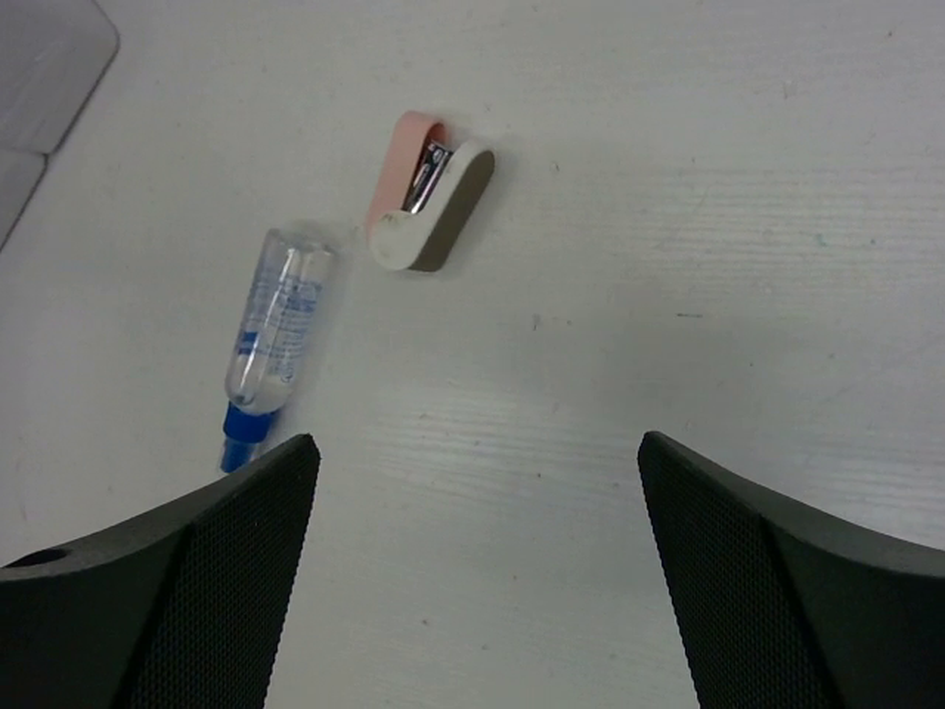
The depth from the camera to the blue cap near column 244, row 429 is 0.292 m.
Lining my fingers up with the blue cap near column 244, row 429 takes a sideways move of 0.120 m left.
